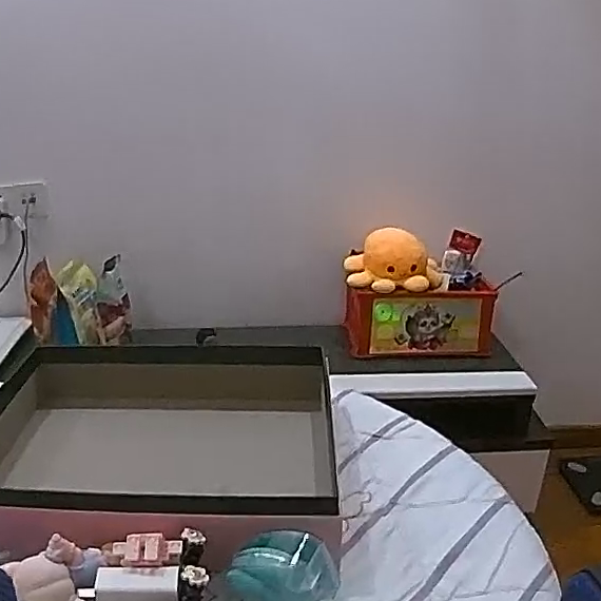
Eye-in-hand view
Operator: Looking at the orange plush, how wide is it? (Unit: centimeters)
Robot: 19.1 cm
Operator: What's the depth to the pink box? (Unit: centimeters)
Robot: 53.2 cm
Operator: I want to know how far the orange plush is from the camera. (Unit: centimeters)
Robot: 135.0 cm
